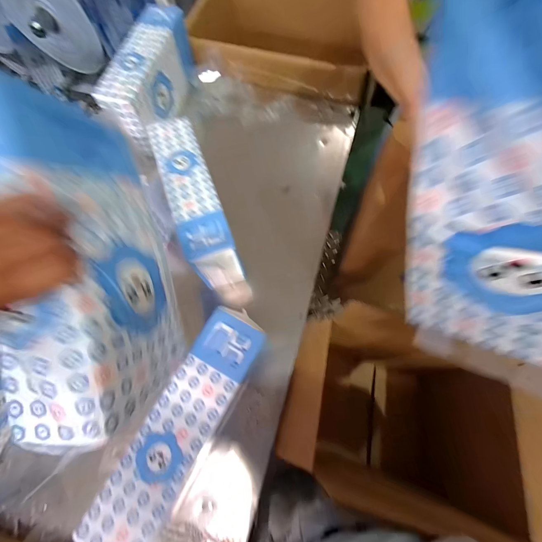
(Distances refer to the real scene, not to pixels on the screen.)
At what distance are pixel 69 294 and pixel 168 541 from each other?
1.598 feet

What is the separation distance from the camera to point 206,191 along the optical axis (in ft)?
1.583

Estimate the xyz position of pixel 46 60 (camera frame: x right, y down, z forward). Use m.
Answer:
(-1.260, -1.186, 1.498)

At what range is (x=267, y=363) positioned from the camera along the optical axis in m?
0.533

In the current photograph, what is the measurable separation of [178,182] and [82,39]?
138.9 centimetres

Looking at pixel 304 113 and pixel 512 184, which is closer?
pixel 512 184

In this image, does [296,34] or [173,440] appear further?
[296,34]

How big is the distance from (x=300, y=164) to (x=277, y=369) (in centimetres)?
59.8

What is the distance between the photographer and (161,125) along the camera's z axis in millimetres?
547

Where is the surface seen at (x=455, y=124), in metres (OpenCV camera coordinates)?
(0.119, -0.095, 0.172)

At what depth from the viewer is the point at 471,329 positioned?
276 millimetres

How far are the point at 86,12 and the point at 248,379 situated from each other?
1620 millimetres

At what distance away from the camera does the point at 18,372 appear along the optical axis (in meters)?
0.196

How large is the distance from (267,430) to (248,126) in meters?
0.772

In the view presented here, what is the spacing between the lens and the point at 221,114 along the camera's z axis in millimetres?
757

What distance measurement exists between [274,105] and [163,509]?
885mm

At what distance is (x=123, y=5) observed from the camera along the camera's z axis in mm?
1077

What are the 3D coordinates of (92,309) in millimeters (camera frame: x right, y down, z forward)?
(-139, 30, 207)

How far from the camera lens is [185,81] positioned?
0.735m

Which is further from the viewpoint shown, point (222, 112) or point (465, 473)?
point (222, 112)

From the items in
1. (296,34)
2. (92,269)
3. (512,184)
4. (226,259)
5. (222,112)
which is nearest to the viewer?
(512,184)

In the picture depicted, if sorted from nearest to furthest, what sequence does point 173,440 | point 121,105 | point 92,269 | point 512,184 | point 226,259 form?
point 512,184 → point 92,269 → point 173,440 → point 226,259 → point 121,105

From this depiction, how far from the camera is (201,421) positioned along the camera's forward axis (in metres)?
0.356
